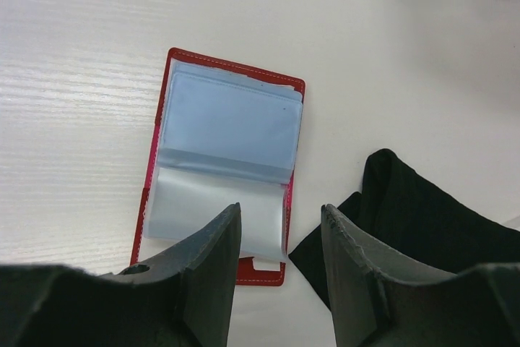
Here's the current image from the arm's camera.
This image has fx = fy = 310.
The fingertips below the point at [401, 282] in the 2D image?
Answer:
No.
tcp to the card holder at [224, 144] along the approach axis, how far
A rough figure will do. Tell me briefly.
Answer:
Approximately 7 centimeters.
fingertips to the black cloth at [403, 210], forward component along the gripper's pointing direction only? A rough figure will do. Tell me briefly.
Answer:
5 centimeters forward.
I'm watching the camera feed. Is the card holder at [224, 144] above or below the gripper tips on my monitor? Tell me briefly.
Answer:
In the shot, the card holder at [224, 144] is above the gripper tips.
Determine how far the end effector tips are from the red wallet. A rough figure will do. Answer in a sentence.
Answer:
It's 10 centimeters.
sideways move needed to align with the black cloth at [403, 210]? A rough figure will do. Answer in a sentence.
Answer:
My estimate is 10 centimeters to the right.
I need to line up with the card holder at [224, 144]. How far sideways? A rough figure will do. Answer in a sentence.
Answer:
I'd say 4 centimeters to the left.
